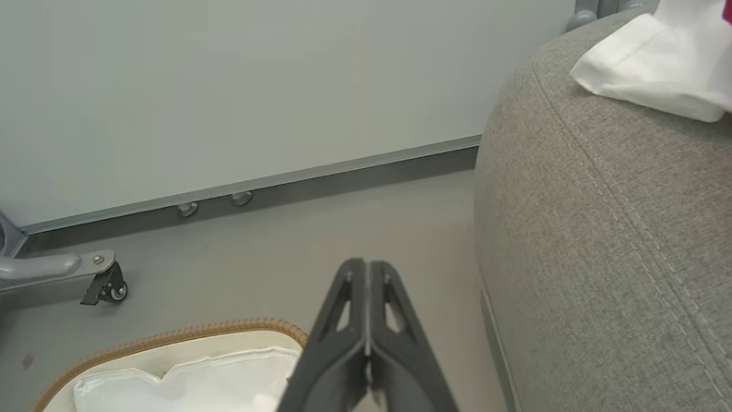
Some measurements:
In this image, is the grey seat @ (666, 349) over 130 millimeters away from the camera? Yep
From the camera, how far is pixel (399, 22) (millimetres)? Around 591 millimeters
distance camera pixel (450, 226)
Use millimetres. Around 676 millimeters
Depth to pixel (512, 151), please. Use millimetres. Around 328 millimeters
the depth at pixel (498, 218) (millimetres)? Around 342 millimeters
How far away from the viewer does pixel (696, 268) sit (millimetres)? Around 189 millimeters
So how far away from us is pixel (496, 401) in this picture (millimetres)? Around 476 millimeters
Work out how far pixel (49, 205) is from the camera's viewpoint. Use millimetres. Around 741 millimeters
